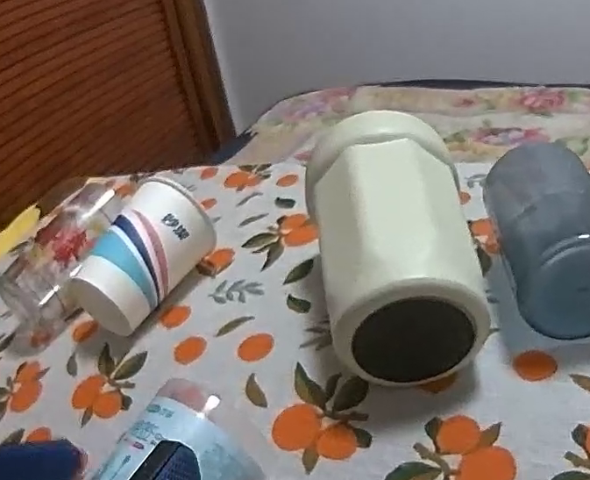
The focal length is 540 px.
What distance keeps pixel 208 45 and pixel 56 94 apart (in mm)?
1369

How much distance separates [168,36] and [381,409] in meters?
1.284

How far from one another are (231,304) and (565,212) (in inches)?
7.93

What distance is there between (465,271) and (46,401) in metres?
0.256

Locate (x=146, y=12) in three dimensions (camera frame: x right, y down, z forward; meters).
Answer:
(-0.388, -0.555, 1.221)

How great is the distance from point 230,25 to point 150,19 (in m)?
1.184

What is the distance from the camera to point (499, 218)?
0.271 m

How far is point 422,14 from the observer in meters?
1.992

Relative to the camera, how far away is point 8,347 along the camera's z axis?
35.8 cm

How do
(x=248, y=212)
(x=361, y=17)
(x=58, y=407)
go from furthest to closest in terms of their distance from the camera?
(x=361, y=17) → (x=248, y=212) → (x=58, y=407)

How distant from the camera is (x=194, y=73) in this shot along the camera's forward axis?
1.409 metres

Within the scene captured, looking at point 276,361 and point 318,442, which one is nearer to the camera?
point 318,442

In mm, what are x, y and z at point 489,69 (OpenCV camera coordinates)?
(753, -705, 2007)

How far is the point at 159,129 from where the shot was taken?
1298 mm

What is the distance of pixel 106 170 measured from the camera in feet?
3.749

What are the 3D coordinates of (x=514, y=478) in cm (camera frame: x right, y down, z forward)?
(8.4, 9.5, 18.5)

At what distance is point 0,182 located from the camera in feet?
2.902

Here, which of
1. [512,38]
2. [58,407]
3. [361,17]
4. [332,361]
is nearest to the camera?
[332,361]

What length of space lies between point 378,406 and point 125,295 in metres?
0.161

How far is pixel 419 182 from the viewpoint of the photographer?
249 millimetres

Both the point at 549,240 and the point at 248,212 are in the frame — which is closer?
the point at 549,240

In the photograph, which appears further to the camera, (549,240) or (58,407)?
(58,407)

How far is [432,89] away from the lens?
138.4cm
